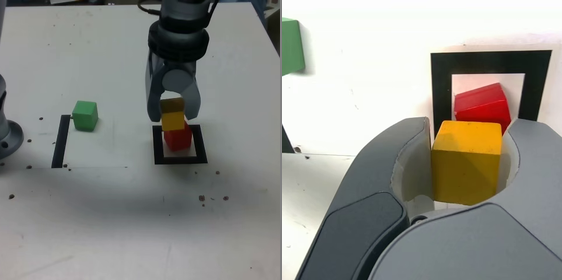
Between the yellow cube at (x=464, y=169) and the point at (x=292, y=124), the distance is 21.2 cm.
Of the point at (x=454, y=53) and the yellow cube at (x=464, y=169), nearest the camera position is the yellow cube at (x=464, y=169).
The point at (x=337, y=96) lies at roughly 22.8 cm from the camera.
